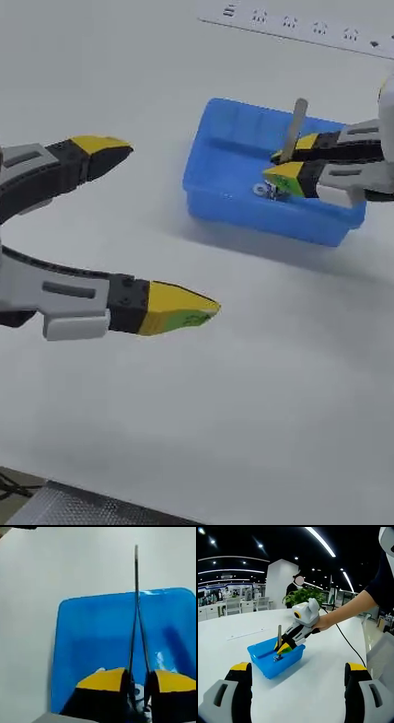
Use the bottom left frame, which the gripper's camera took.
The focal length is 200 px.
What's the range from the camera to the tweezers @ <136, 597>? The tweezers @ <136, 597> sits about 16.9 cm away.
Can you tell how far the container @ <94, 634> is from the camera? It's roughly 19.2 cm from the lens.
Point <12, 573> is further than point <94, 662> by how much? 14.4 cm farther.
Determine the additional camera distance of point <111, 653> over point <166, 679>. By about 8.9 cm.
